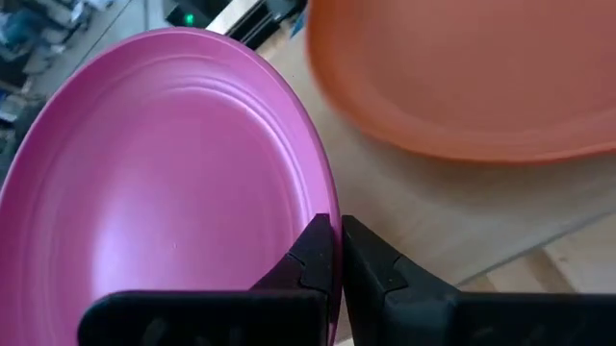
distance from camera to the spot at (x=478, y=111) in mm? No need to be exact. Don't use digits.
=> one hundred thirty-two millimetres
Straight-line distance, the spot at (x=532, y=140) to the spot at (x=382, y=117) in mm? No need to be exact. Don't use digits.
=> fifty-nine millimetres
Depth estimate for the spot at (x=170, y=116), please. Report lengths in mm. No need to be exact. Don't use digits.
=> one hundred fifty-five millimetres
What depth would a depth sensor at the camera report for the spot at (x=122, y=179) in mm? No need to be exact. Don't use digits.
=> one hundred sixty-five millimetres
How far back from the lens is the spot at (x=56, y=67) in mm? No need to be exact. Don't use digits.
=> four thousand three hundred one millimetres
